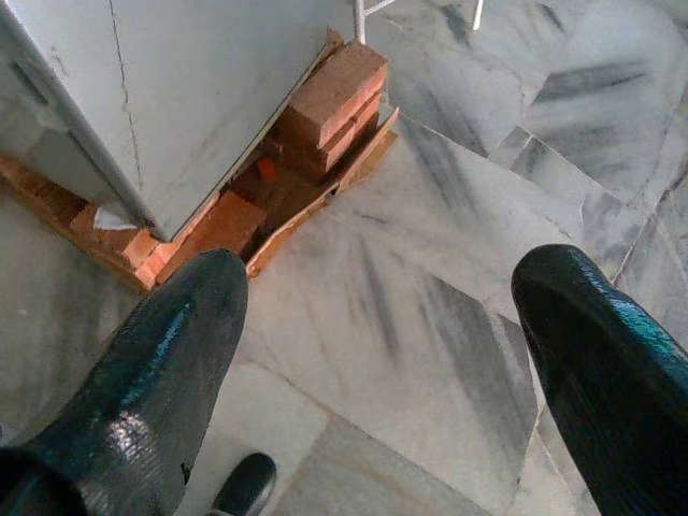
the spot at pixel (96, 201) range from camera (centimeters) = 57.7
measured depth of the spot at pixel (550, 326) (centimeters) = 8.4
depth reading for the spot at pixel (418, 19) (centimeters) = 107.0
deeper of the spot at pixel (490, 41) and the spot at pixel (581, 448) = spot at pixel (490, 41)
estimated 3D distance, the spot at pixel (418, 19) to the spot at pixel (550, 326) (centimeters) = 115.8
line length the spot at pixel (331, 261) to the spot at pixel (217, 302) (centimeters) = 73.1
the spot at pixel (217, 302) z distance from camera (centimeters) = 8.0
